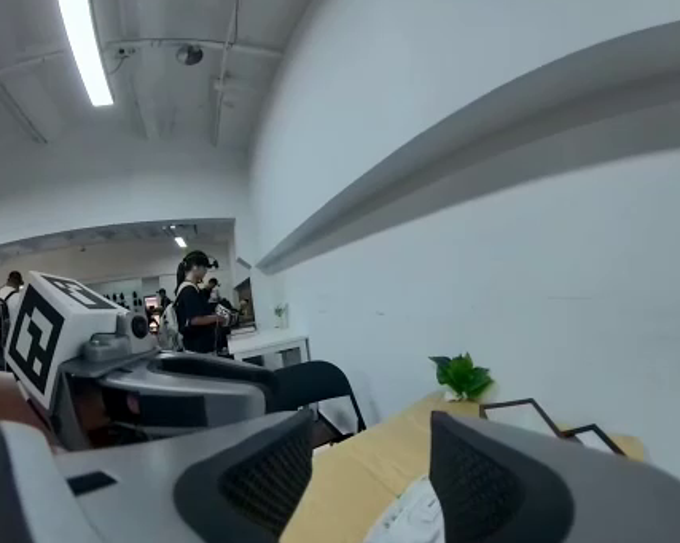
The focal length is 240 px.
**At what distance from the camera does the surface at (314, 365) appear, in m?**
1.096 m

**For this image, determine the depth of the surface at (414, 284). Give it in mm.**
836 mm

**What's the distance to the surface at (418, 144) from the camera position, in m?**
0.617 m

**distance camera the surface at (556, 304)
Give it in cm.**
41.6 cm

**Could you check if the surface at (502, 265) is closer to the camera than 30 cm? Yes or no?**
no

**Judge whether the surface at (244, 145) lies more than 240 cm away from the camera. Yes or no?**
yes

